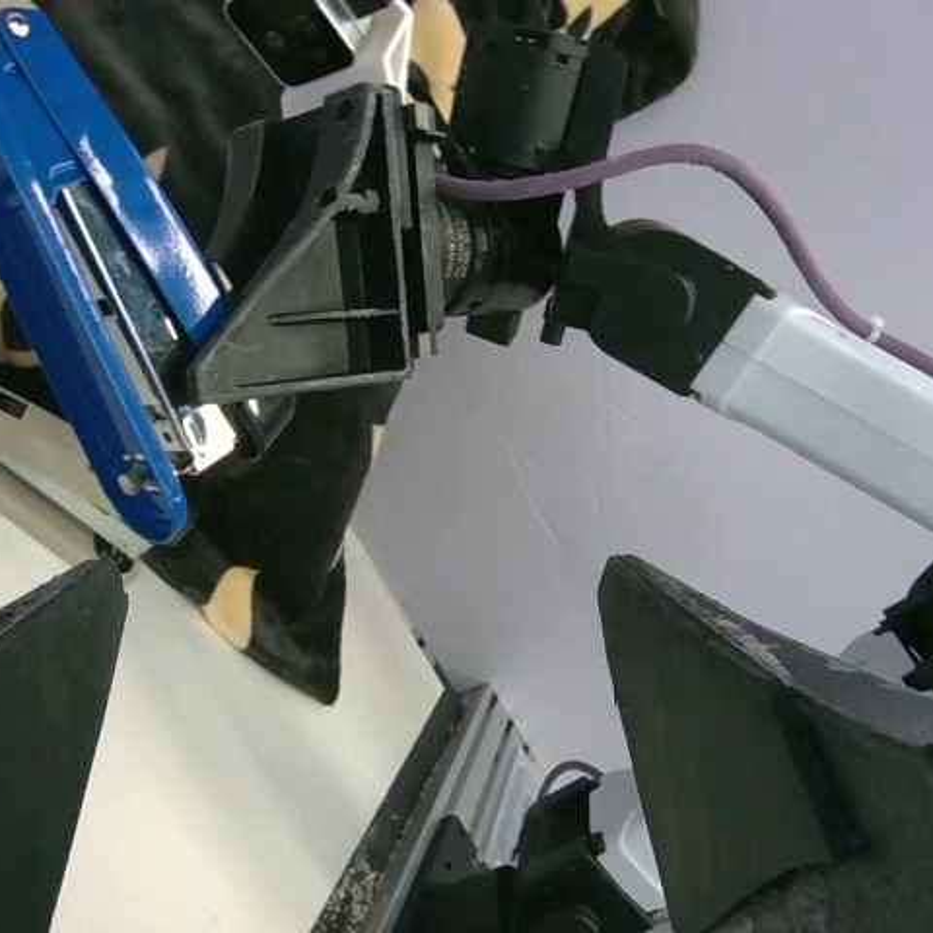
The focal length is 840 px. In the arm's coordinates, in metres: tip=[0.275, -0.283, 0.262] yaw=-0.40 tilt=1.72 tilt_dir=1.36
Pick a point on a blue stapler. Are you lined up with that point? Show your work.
Blue stapler: at (102, 267)
Going straight down, the gripper lands: left of the picture
Gap right in the picture ≈ -0.053 m (measured parallel to the ground, though from here the point appears right of the landing spot)
Gap up in the picture ≈ 0.120 m
Picture right, in the arm's axes = (cos(yaw), sin(yaw)) = (cos(-0.40), sin(-0.40)) = (0.921, -0.389)
Picture up, in the arm's axes = (-sin(yaw), cos(yaw)) = (0.389, 0.921)
Move = gap right · picture right + gap up · picture up = -0.053 · (0.921, -0.389) + 0.120 · (0.389, 0.921) = (-0.002, 0.131) m
Target = tip + move = (0.275, -0.283) + (-0.002, 0.131) = (0.273, -0.152) m
Length of the move = √((-0.002)² + 0.131²) = 0.131 m
Lined up (within 0.02 m)? 0.131 ≥ 0.02, so no
